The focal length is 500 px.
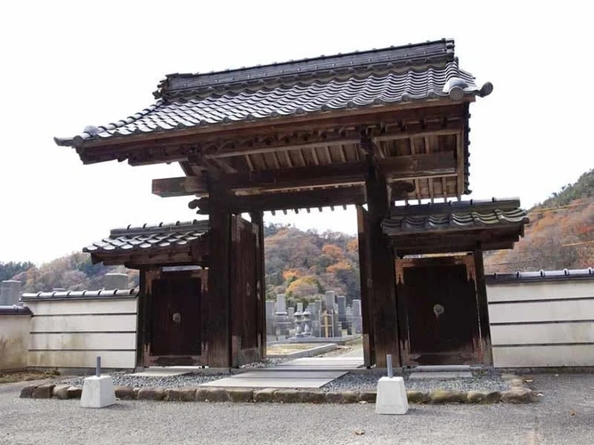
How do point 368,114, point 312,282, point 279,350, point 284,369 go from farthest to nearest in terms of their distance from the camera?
point 312,282, point 279,350, point 284,369, point 368,114

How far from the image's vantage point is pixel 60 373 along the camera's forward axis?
8.40 meters

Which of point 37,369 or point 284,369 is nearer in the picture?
point 284,369

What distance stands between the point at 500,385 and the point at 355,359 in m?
4.28

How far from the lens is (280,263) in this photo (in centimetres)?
4466

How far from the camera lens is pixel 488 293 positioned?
6.66 m

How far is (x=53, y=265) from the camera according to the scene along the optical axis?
4688 centimetres

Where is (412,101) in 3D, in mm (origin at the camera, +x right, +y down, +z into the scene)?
(1215, -1266, 5250)

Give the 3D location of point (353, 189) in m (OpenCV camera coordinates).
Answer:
(0.80, -0.47, 7.11)

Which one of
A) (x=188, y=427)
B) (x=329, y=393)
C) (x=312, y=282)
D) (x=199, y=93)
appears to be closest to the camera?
(x=188, y=427)

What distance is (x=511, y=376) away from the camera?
562 centimetres

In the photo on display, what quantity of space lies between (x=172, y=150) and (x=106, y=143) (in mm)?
830

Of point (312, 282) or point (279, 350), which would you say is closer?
point (279, 350)

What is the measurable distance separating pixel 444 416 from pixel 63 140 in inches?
211

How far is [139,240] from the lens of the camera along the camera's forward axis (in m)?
7.29

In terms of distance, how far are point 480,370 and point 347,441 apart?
3.73 m

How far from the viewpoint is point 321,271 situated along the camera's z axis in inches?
1681

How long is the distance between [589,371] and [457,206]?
2.68m

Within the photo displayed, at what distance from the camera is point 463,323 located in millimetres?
6387

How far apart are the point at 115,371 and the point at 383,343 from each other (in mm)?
4293

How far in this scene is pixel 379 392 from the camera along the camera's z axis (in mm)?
4098

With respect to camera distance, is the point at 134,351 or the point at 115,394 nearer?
the point at 115,394

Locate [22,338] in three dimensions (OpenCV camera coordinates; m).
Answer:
(-4.74, 2.01, 8.64)
